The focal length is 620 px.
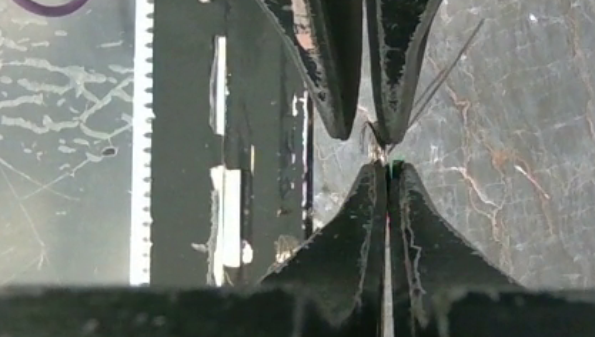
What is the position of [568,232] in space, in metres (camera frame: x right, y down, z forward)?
(0.195, 0.047, 0.427)

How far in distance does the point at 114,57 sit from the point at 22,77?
70 mm

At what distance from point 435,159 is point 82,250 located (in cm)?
26.5

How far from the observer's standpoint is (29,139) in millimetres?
485

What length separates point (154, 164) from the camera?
471mm

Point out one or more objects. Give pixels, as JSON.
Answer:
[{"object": "keyring", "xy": [445, 70]}]

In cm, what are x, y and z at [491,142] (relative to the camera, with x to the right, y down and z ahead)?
(14.1, -1.9, 43.2)

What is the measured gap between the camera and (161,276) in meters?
0.47

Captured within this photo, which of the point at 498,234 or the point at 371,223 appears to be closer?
the point at 371,223

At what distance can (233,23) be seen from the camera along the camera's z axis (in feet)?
1.49

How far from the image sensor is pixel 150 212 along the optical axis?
18.65 inches

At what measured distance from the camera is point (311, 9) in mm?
106

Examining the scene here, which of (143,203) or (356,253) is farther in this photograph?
(143,203)

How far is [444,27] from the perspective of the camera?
1.418 ft

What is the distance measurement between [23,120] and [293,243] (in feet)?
0.71

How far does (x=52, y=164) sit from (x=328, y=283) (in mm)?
442

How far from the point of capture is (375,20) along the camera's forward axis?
0.348 feet

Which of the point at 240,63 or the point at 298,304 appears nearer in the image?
the point at 298,304
